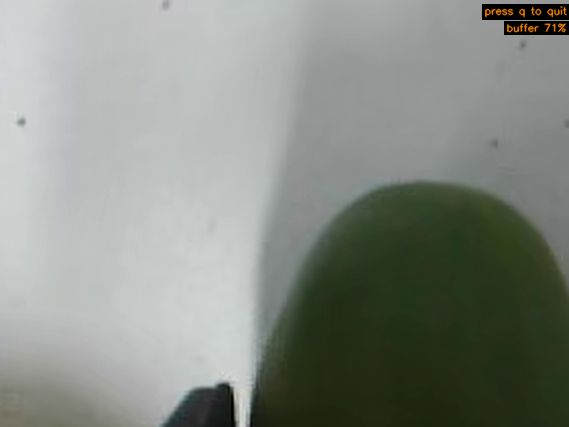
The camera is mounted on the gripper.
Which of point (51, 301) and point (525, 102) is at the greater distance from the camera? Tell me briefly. Of point (51, 301) and point (525, 102), the more distant from the viewpoint is point (51, 301).
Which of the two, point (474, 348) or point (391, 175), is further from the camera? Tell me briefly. When point (474, 348) and point (391, 175) are compared by camera distance, the farther is point (391, 175).
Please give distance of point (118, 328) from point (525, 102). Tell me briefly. The actual distance between point (118, 328) and point (525, 102) is close to 67 millimetres.
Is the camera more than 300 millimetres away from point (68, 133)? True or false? False
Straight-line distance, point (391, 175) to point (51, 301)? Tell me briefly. Point (391, 175) and point (51, 301) sit about 54 millimetres from each other.
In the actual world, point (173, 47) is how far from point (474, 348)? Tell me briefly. The Euclidean distance from point (173, 47) to point (474, 348) measures 59 millimetres.
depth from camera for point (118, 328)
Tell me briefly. The camera sees point (118, 328) at a depth of 149 millimetres.
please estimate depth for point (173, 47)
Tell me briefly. Looking through the camera, point (173, 47) is about 134 millimetres away.
